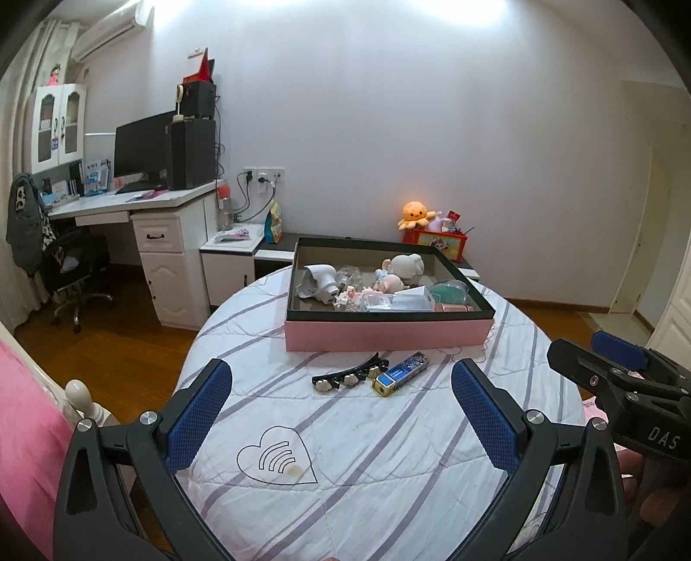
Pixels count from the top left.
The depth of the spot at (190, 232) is 43.6 inches.
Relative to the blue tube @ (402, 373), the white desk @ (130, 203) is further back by 25.4 inches.
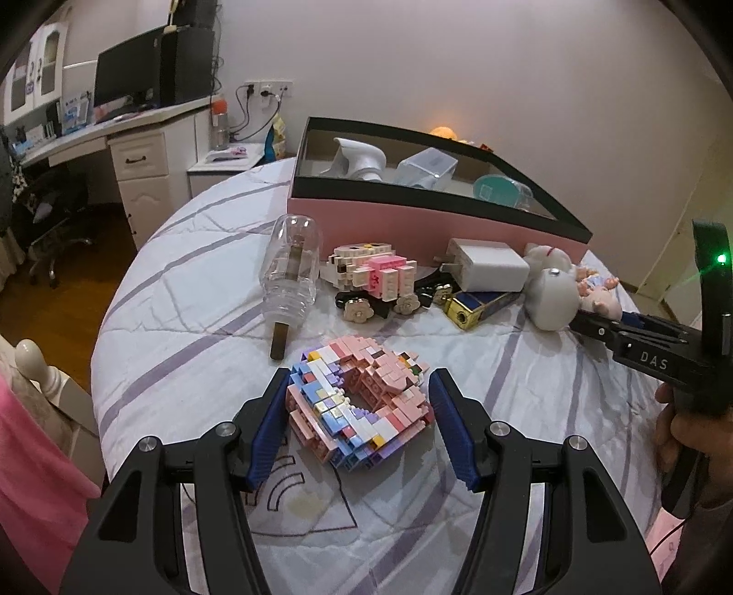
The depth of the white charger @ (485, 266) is 6.5 inches.
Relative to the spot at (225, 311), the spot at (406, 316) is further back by 0.9 inches.
